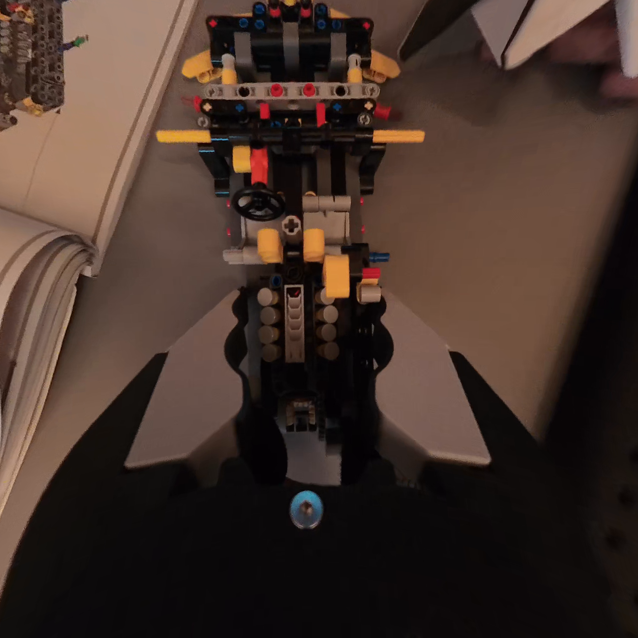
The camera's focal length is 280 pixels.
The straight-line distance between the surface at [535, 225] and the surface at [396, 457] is 0.177 meters.
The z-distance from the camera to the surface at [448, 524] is 0.049 meters.
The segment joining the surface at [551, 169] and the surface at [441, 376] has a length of 0.179 meters.
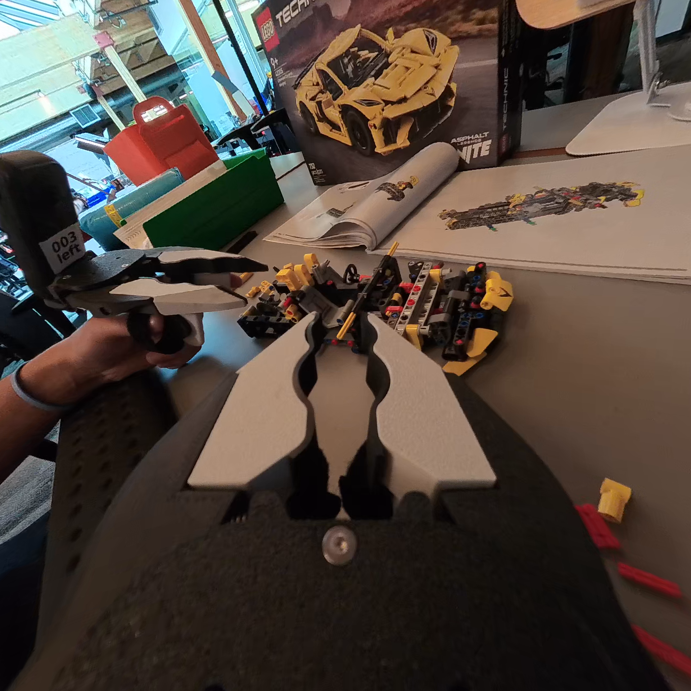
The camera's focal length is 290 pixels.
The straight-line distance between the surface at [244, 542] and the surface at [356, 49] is 0.546 meters.
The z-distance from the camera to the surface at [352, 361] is 0.236 meters.
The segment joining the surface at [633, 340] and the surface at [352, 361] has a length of 0.174 meters.
